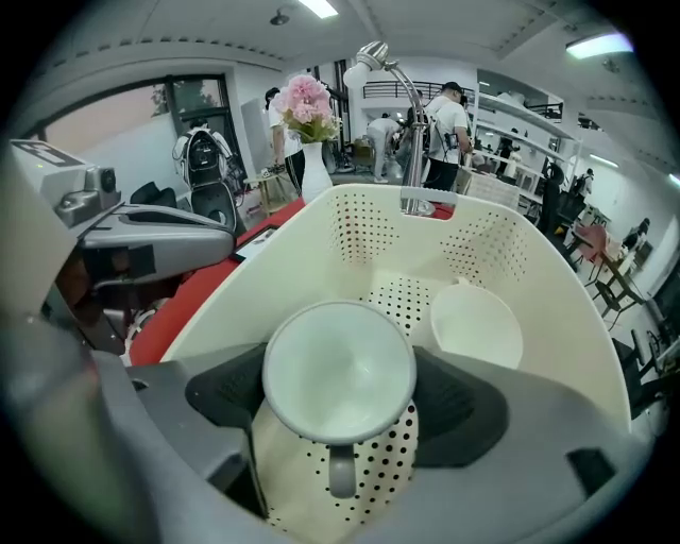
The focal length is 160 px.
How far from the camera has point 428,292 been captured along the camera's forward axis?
8.95 inches

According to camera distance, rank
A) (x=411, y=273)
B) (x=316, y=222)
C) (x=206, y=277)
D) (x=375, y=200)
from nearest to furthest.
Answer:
(x=316, y=222) → (x=375, y=200) → (x=411, y=273) → (x=206, y=277)

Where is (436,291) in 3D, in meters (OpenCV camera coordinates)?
(0.147, 0.034, 0.225)

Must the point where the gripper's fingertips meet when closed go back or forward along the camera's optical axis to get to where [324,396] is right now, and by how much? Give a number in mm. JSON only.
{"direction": "back", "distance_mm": 41}

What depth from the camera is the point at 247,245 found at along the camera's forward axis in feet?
1.182

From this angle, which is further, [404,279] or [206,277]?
[206,277]

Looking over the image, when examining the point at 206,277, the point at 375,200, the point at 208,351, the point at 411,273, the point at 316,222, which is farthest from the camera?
the point at 206,277

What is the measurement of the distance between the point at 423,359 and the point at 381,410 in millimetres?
31

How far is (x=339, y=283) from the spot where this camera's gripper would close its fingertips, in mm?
143

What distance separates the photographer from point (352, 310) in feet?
0.312

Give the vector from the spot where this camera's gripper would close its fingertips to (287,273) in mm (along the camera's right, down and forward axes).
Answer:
(-36, -50, 21)

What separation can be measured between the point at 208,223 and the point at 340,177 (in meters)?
3.417

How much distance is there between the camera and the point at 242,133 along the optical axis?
1880 mm

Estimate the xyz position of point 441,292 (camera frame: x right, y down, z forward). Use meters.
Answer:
(0.084, 0.019, 0.120)

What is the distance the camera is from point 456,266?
0.211 m

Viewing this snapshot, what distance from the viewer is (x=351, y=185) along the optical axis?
0.196 m

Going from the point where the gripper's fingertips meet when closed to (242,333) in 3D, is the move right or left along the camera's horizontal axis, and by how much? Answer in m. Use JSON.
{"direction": "left", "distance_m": 0.054}

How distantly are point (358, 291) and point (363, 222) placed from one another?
0.339 feet

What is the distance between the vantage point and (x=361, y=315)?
0.308ft

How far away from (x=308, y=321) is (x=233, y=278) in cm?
5.0

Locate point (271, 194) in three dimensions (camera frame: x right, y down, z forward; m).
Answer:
(-1.051, -1.139, 2.205)

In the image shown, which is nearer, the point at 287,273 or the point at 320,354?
the point at 320,354

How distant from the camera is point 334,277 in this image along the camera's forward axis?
22.7 centimetres

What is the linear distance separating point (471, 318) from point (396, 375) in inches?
3.17

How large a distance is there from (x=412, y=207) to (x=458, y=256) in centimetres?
26.7

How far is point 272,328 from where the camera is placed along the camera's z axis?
114mm

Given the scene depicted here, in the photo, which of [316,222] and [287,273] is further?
[316,222]
